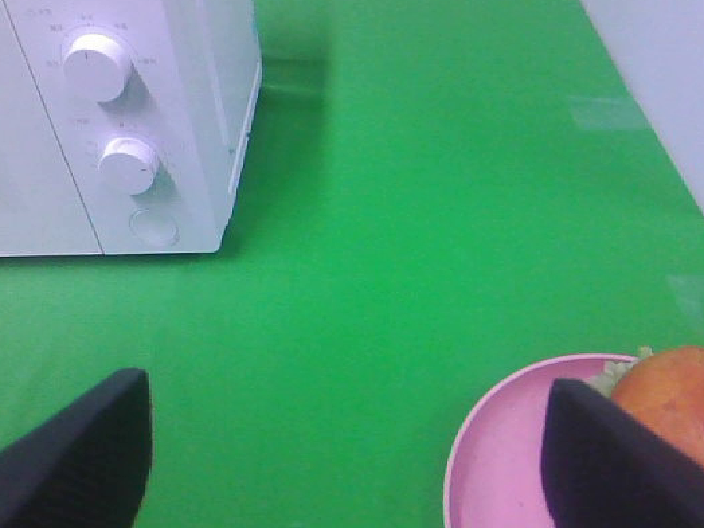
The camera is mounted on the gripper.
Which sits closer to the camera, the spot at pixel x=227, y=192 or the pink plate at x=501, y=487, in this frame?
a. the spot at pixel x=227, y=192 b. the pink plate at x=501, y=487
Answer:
b.
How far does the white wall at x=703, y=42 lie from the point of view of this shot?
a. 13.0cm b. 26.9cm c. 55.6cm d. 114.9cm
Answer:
c.
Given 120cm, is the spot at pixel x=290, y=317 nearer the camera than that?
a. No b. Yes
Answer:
b.
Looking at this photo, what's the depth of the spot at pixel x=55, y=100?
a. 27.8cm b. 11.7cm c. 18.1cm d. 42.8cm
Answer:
d.
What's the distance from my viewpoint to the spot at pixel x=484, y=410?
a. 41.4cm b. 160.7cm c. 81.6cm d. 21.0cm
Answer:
a.
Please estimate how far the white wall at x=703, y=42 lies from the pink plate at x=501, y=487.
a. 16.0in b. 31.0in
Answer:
a.
